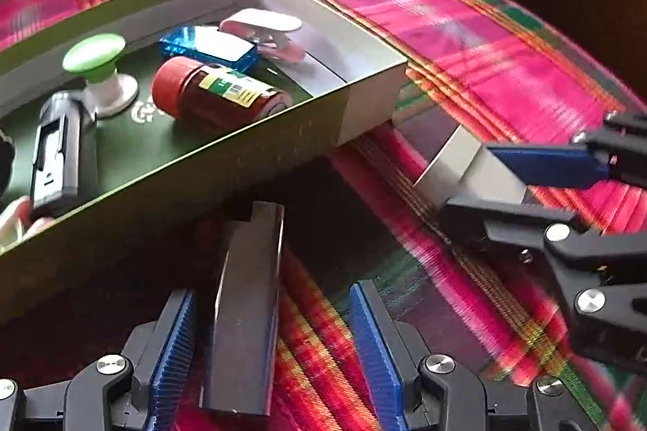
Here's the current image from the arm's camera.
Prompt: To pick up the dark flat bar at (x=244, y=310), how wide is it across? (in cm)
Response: Just about 2.0 cm.

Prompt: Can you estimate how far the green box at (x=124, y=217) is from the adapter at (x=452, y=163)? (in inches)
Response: 4.5 in or so.

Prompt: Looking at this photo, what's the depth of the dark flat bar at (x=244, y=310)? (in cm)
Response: Roughly 11.5 cm.

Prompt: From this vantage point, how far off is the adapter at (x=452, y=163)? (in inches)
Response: It's about 5.1 in away.

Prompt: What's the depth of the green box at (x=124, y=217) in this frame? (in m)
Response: Maybe 0.115 m.

